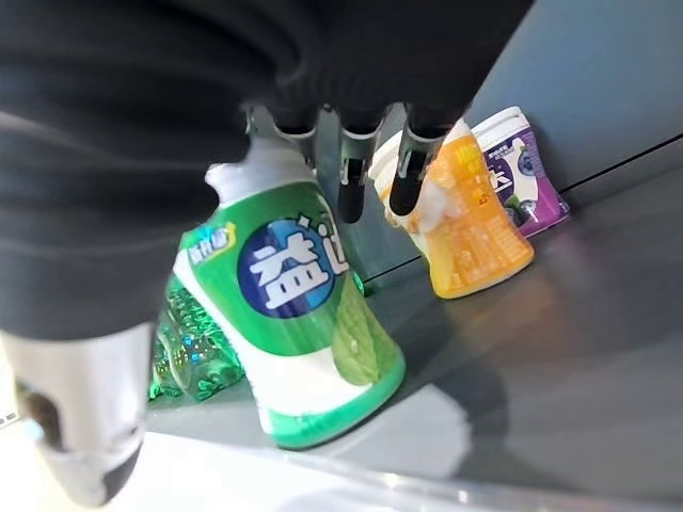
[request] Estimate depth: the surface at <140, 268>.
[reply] 6.5 cm
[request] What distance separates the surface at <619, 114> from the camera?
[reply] 26.8 cm
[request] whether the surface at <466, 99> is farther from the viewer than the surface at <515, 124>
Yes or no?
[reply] no
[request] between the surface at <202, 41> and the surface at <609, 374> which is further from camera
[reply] the surface at <609, 374>
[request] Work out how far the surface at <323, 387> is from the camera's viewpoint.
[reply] 13.0 cm
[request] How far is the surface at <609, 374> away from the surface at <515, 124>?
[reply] 25.3 cm
